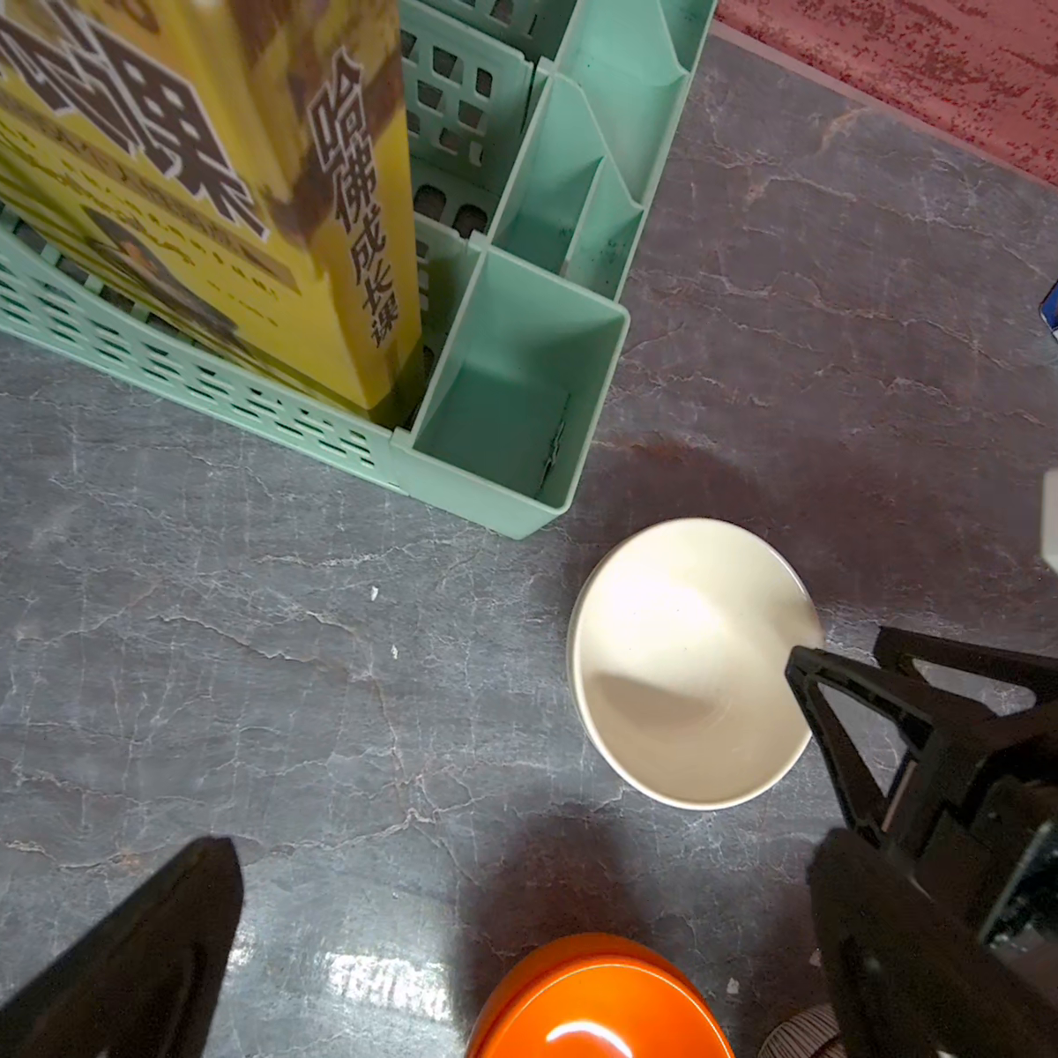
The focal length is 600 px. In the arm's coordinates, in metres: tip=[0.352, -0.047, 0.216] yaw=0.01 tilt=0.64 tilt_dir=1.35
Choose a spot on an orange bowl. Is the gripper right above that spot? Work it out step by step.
Orange bowl: at (595, 997)
Spot straight below the gripper: (452, 700)
Offset right in the picture ≈ 0.060 m
Offset up in the picture ≈ -0.112 m
Picture right, in the arm's axes = (cos(yaw), sin(yaw)) = (cos(0.01), sin(0.01)) = (1.000, 0.010)
Picture up, in the arm's axes = (-sin(yaw), cos(yaw)) = (-0.010, 1.000)
Move = offset right × picture right + offset up × picture up = 0.060 × (1.000, 0.010) + (-0.112) × (-0.010, 1.000) = (0.061, -0.111) m
Target = tip + move = (0.352, -0.047) + (0.061, -0.111) = (0.413, -0.158) m
Length of the move = √(0.061² + (-0.111)²) = 0.127 m
Lined up (within 0.02 m)? 0.127 ≥ 0.02, so no
